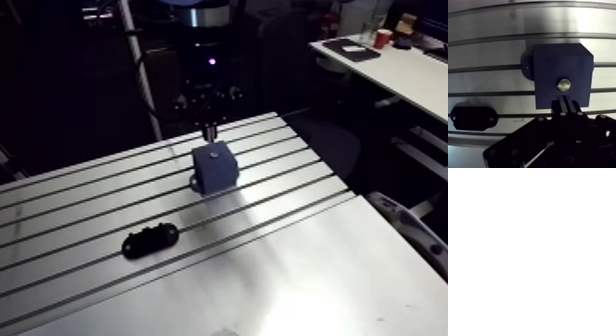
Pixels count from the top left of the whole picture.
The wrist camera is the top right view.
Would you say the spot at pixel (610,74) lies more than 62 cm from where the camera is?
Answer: Nope
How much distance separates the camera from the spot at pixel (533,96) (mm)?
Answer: Close to 308 mm.
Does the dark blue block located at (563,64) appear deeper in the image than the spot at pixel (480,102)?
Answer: Nope
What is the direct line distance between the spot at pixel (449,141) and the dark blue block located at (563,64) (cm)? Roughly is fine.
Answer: Estimated: 33 cm.
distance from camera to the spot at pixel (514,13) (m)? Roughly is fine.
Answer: Its depth is about 0.24 m.
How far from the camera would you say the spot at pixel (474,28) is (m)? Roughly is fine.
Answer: That's 0.25 m.
